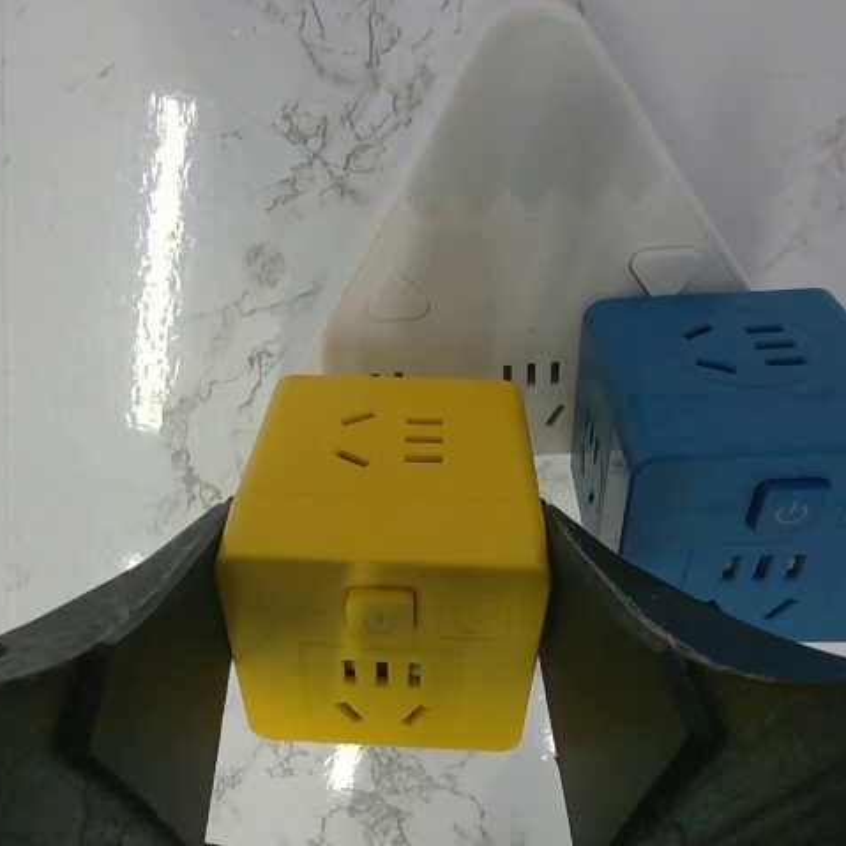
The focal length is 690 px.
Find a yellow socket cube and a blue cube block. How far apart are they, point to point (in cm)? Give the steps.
Yellow socket cube: at (384, 576), depth ≈ 11.8 cm
Blue cube block: at (795, 474), depth ≈ 12.5 cm
Difference across the image ≈ 7.7 cm
Depth difference = 12.5 − 11.8 = 0.7 cm
Total distance = √(difference across the image² + depth difference²) = √(7.7² + 0.7²) = 7.7 cm
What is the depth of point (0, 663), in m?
0.07
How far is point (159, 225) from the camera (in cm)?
20.7
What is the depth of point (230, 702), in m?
0.29
